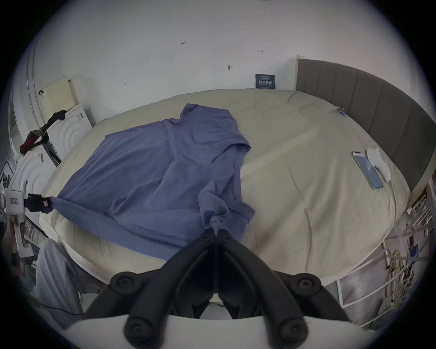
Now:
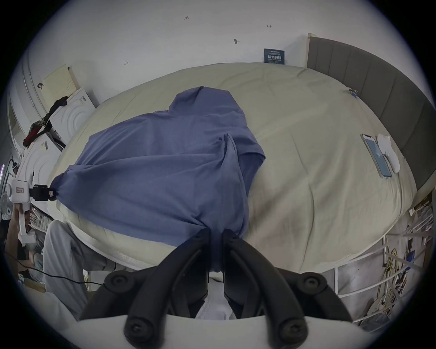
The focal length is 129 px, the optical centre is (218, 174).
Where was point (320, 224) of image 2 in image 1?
[318, 244]
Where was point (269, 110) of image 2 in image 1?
[263, 139]
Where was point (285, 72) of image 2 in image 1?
[276, 98]
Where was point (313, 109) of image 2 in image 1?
[304, 134]
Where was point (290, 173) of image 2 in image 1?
[287, 200]
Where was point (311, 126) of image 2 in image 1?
[304, 152]
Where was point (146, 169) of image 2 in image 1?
[147, 198]
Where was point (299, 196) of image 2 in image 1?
[296, 221]
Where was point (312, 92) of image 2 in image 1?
[303, 117]
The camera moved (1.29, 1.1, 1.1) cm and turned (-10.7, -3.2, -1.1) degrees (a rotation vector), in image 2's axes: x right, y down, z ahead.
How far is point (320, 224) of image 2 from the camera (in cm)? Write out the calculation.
Match in image 1: (318, 244)
Lens distortion: too large to triangulate
Depth by eye ≈ 13.0 cm
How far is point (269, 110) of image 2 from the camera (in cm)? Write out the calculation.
Match in image 1: (263, 139)
Lens distortion: too large to triangulate
Depth by eye ≈ 27.2 cm
